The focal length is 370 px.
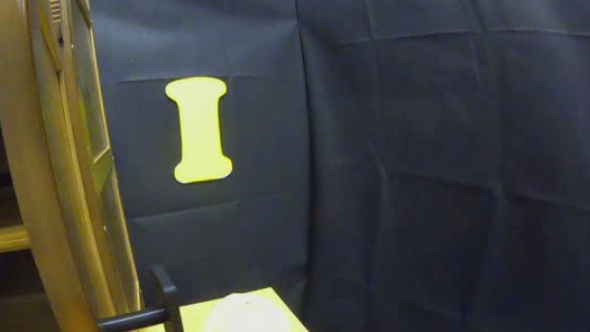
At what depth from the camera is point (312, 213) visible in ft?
3.998

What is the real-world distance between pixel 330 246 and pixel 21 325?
0.926 m

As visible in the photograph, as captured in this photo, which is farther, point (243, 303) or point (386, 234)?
point (386, 234)

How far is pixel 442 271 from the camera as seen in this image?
0.787 m

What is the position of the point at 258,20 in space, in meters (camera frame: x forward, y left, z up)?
(1.063, 0.084, 0.523)

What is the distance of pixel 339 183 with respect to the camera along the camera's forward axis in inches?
43.24

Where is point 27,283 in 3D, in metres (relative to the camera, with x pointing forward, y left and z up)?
(0.607, 0.595, -0.298)

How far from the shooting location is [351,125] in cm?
103.0

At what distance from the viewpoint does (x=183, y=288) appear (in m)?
1.029

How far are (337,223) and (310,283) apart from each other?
1.006ft

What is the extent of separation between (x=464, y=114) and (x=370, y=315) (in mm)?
687

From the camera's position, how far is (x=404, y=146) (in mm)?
879

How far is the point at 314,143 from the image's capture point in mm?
1178

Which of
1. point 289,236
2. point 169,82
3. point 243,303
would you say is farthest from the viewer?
point 289,236

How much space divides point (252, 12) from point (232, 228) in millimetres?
777

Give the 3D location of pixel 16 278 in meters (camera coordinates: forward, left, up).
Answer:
(0.595, 0.620, -0.285)

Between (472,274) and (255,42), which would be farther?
(255,42)

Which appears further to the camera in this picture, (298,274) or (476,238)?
(298,274)

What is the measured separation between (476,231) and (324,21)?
786 mm

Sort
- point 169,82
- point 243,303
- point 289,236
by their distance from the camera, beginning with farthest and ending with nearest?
1. point 289,236
2. point 169,82
3. point 243,303

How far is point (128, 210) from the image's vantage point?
90.9cm

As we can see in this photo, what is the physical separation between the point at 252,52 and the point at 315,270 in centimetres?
84.3

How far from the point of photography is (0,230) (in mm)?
338
